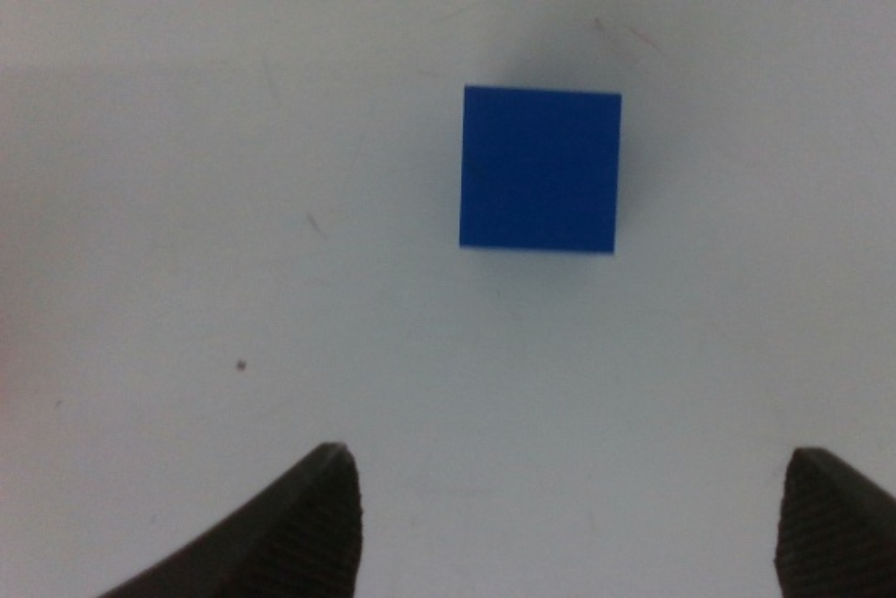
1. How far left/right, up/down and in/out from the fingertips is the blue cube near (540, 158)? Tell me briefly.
Should be 0.003 metres to the left, 0.033 metres up and 0.135 metres forward.
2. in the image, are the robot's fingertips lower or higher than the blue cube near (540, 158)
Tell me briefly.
The robot's fingertips are lower in the image.
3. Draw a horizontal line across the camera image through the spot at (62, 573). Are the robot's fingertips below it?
No.
